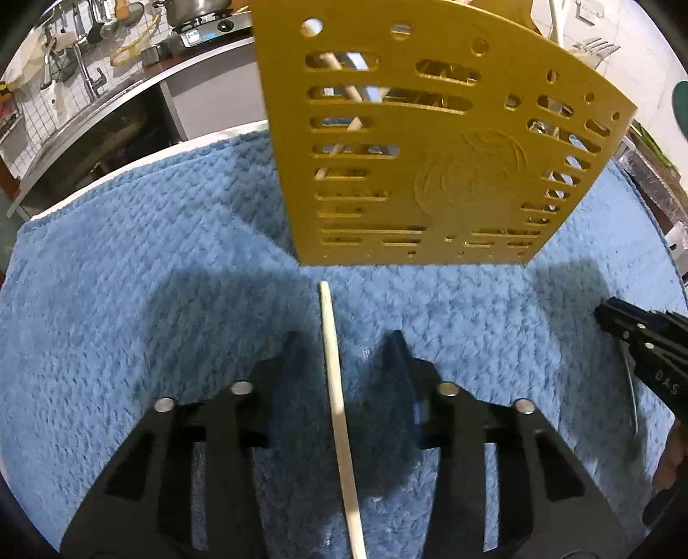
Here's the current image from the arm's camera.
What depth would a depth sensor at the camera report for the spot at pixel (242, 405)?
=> I'd estimate 7.2 centimetres.
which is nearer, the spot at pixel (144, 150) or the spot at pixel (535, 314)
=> The spot at pixel (535, 314) is closer to the camera.
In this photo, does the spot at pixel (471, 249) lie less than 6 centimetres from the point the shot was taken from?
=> no
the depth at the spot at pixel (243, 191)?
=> Maybe 17.1 centimetres.
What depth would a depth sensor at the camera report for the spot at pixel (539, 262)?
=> I'd estimate 14.9 centimetres.
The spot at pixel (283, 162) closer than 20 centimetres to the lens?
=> yes
